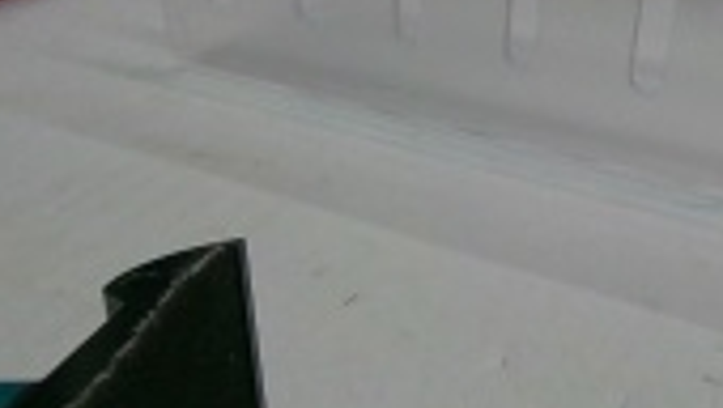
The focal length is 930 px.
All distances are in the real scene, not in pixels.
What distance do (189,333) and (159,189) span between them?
195 millimetres

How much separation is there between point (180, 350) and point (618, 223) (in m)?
0.174

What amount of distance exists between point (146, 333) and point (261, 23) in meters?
0.250

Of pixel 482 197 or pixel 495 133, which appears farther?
pixel 495 133

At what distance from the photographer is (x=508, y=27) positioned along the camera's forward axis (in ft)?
0.850

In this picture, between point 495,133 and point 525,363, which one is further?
point 495,133

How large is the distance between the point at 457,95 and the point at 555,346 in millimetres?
106

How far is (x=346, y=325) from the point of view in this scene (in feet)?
0.697

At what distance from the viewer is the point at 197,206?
267 millimetres

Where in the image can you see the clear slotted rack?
[644,61]

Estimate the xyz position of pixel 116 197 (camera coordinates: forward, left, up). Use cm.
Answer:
(27.6, 6.6, 0.1)

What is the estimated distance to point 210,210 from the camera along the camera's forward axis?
0.265m

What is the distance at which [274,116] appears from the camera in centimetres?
31.5

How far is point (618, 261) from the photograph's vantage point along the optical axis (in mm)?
222

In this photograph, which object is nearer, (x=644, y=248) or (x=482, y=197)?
(x=644, y=248)

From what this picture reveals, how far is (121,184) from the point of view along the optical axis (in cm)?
28.3

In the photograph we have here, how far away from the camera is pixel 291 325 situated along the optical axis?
21.5 centimetres

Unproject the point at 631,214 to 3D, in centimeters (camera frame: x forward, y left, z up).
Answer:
(23.9, -7.2, -0.3)
